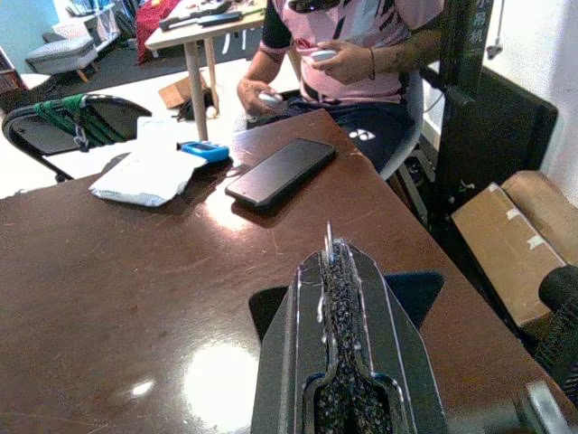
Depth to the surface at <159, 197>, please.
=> 44.9 centimetres.
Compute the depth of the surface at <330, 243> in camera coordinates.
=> 9.3 centimetres.
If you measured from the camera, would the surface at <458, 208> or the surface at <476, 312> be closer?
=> The surface at <476, 312>.
